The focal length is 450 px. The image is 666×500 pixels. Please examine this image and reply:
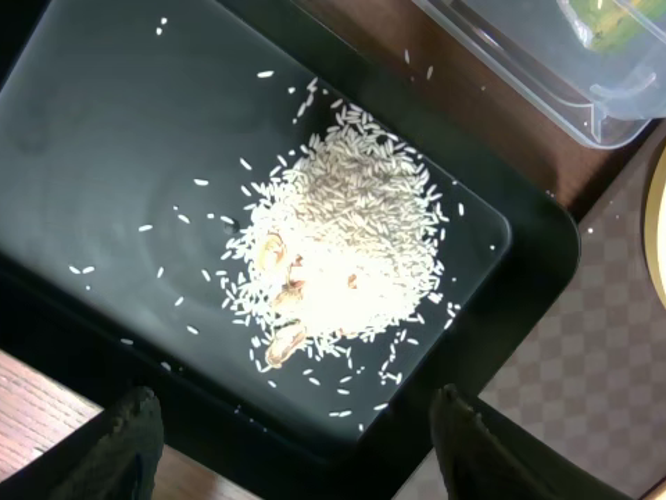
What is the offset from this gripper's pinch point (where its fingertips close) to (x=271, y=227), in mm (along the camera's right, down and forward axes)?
(-21, -45, 124)

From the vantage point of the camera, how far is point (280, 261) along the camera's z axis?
8.72 inches

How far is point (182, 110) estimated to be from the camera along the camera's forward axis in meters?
0.21

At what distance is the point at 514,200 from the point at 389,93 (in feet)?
0.25

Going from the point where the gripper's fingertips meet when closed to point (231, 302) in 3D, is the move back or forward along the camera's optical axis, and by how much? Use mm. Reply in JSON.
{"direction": "forward", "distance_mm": 131}

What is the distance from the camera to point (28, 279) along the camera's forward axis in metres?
0.21

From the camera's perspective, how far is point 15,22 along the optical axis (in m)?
0.18

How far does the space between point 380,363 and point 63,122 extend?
199 millimetres

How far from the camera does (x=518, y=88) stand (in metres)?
0.22

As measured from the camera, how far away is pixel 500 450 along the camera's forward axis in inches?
2.58

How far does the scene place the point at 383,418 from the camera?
24.9 centimetres

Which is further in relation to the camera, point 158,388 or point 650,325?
point 650,325

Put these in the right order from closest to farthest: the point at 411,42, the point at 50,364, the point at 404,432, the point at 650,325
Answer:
the point at 50,364
the point at 411,42
the point at 404,432
the point at 650,325

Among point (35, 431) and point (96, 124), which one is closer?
point (96, 124)

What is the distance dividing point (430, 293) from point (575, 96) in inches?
4.57

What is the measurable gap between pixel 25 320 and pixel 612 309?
0.30m

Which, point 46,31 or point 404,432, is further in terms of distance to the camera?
point 404,432

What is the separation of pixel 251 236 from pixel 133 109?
82mm

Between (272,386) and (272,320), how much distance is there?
0.04 metres

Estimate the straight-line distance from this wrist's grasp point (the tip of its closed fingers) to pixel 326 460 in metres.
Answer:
0.18

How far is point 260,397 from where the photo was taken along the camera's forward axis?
23.9 cm

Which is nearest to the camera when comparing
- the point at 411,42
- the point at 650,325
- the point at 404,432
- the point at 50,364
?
the point at 50,364

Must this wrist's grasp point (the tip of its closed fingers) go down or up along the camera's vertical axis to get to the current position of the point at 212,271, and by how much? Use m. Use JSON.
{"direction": "up", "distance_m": 0.023}

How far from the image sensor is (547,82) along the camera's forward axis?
221mm

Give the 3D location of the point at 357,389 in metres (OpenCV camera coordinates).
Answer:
(0.012, 0.075, 0.245)

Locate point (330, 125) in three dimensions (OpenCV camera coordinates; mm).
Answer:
(-2, -59, 216)

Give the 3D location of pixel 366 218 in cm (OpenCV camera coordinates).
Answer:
(1.6, -1.5, 21.9)
